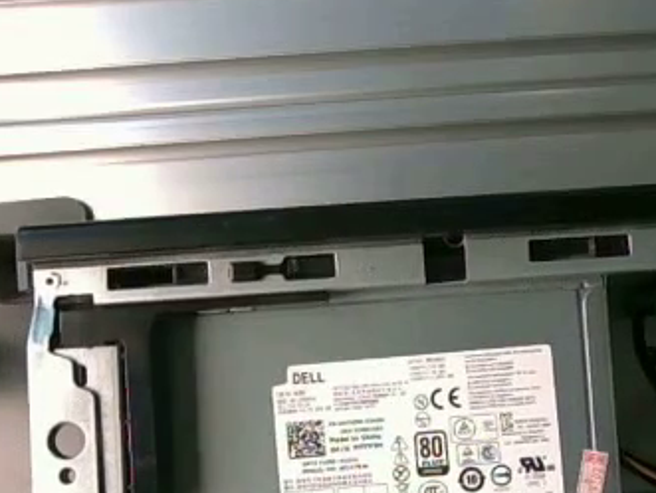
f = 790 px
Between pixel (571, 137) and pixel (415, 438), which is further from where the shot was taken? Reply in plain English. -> Pixel (571, 137) sits farther back.
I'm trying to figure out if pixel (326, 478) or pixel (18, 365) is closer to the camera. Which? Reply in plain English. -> Closer: pixel (326, 478)
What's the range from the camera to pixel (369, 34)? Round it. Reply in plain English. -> The depth is 0.39 metres.
